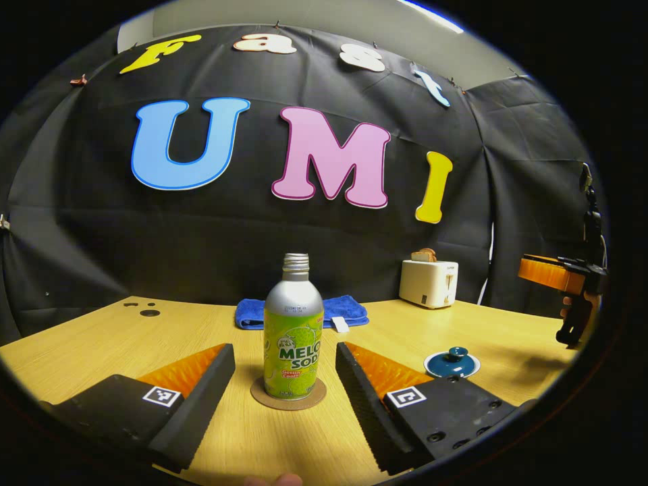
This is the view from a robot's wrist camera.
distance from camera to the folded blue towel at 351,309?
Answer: Somewhere near 0.526m.
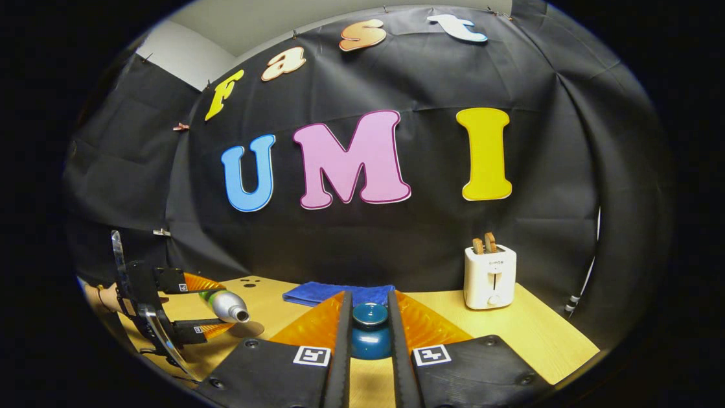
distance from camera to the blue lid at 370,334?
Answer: Somewhere near 0.095m.
